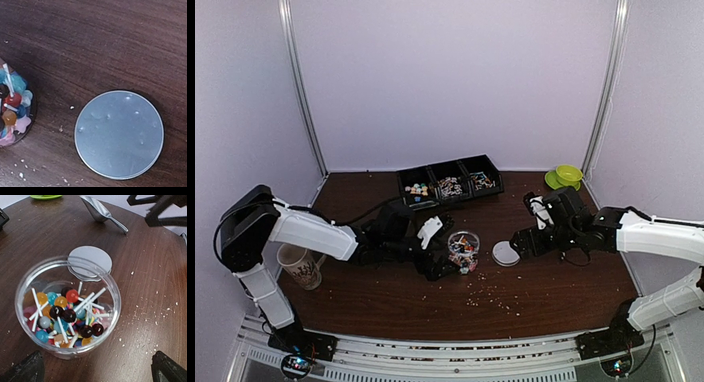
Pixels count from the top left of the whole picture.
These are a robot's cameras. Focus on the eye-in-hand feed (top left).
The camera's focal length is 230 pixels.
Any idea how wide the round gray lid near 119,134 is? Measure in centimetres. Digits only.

8.4

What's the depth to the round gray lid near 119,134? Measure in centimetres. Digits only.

21.1

